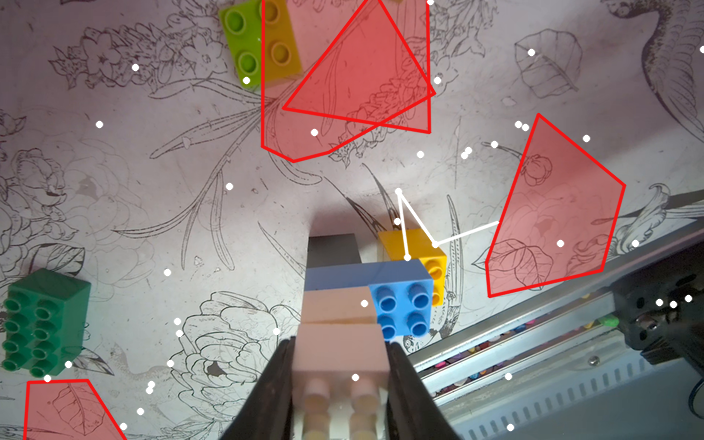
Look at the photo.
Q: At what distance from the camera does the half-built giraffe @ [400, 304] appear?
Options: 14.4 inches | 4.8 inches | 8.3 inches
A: 4.8 inches
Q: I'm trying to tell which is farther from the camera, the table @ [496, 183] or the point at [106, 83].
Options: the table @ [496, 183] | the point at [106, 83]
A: the table @ [496, 183]
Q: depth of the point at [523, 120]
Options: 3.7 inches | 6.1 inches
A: 6.1 inches
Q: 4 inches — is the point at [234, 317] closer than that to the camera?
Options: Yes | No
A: No
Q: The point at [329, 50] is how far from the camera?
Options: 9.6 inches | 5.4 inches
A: 5.4 inches
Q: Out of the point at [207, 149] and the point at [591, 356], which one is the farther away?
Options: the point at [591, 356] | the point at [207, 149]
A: the point at [591, 356]
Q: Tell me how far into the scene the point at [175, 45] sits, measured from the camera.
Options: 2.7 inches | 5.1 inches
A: 5.1 inches
